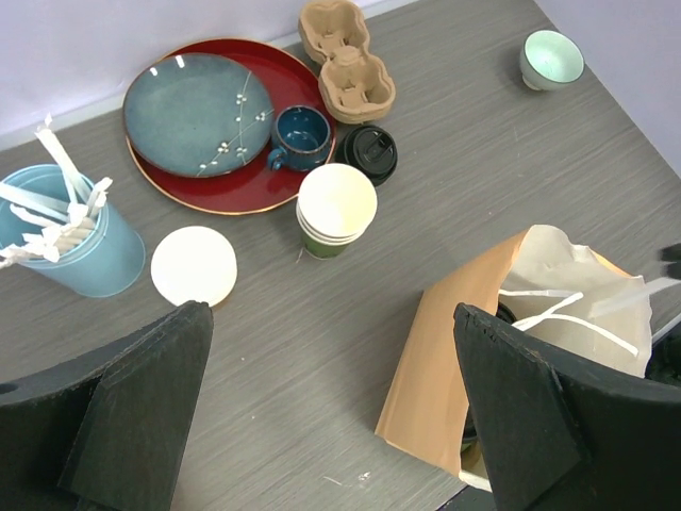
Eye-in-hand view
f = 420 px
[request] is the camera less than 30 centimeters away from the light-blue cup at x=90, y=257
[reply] no
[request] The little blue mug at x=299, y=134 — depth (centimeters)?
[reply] 61.6 centimeters
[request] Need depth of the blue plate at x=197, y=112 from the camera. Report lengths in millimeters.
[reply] 617 millimeters
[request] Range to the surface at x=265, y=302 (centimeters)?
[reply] 56.5 centimeters
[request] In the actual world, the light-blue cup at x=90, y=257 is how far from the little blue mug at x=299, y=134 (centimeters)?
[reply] 32.7 centimeters
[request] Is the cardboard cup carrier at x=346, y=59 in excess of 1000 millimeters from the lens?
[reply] no
